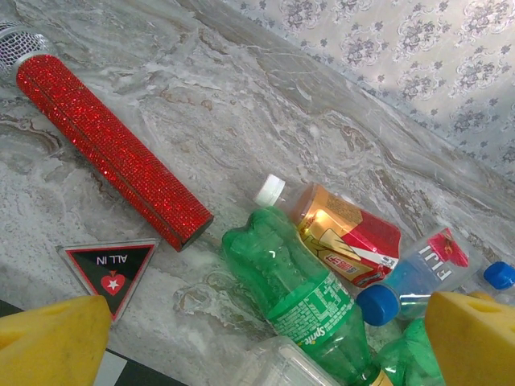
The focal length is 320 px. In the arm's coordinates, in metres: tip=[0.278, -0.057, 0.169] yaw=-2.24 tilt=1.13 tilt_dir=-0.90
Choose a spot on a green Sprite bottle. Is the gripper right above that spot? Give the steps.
Green Sprite bottle: pixel (282, 265)
Where the gripper would land: (165, 370)
Offset right in the picture ≈ 0.060 m
Offset up in the picture ≈ 0.064 m
Picture right, in the arm's axes = (cos(yaw), sin(yaw)) = (cos(-2.24), sin(-2.24)) = (-0.620, -0.784)
Picture up, in the arm's axes = (-sin(yaw), cos(yaw)) = (0.784, -0.620)
Move = offset right × picture right + offset up × picture up = 0.060 × (-0.620, -0.784) + 0.064 × (0.784, -0.620) = (0.013, -0.087) m
Goal = tip + move = (0.278, -0.057) + (0.013, -0.087) = (0.291, -0.144) m
Distance to move = √(0.013² + (-0.087)²) = 0.088 m
Lined up (within 0.02 m)? 0.088 ≥ 0.02, so no
